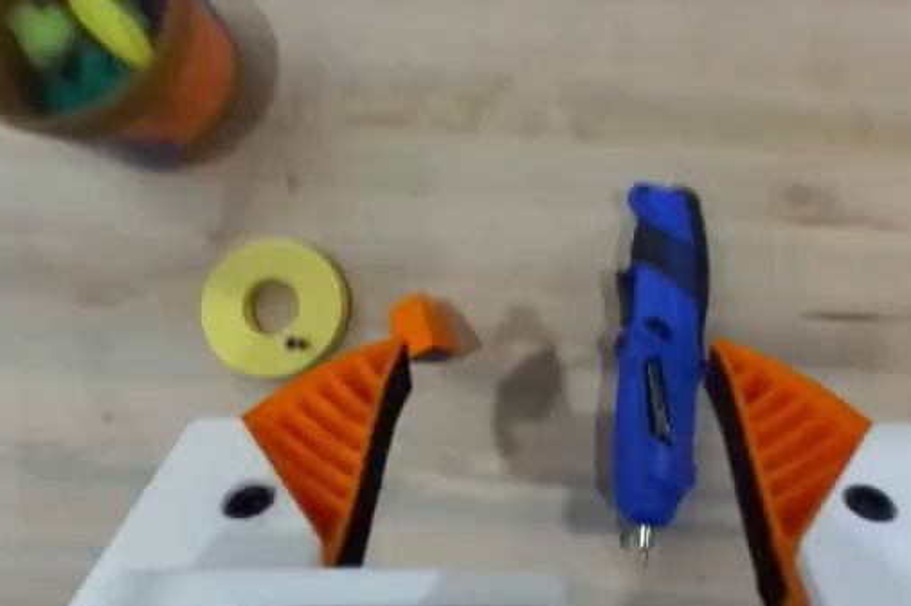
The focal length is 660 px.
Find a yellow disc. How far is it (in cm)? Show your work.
Position in the image: (254, 351)
Edge pixels: (202, 307), (348, 307)
Apparent size = 348 - 202 = 146 px
Physical size: about 9.2 cm
Distance = focal length * physical size / apparent size = 660 * 9.2 / 146 = 41.6 cm
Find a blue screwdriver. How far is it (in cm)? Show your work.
Position in the image: (663, 281)
Edge pixels: (656, 533), (666, 188)
Apparent size = sqrt((666 - 656)^2 + (533 - 188)^2) = 345 px
Physical size: about 20.2 cm
Distance = focal length * physical size / apparent size = 660 * 20.2 / 345 = 38.6 cm
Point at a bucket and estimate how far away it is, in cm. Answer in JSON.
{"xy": [150, 123], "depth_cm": 37.5}
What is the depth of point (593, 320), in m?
0.420
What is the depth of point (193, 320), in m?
0.428
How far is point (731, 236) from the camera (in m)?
0.423
